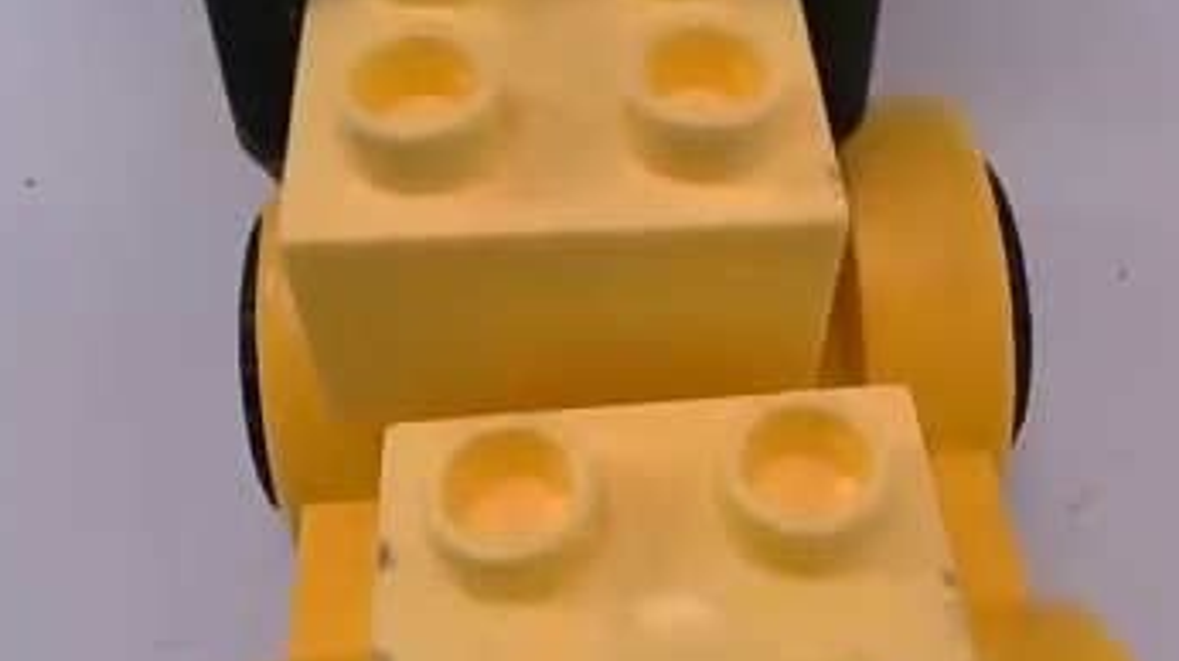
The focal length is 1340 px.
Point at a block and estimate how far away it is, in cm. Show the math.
Location: (560, 192)
Endpoints: (289, 146), (828, 136)
Apparent size = sqrt((828 - 289)^2 + (146 - 136)^2) = 539 px
Real size: about 3.3 cm
Distance from the camera = focal length * real size / apparent size = 1340 * 3.3 / 539 = 8.2 cm
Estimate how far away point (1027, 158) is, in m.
0.148
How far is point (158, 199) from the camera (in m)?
0.147
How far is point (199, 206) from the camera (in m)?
0.146
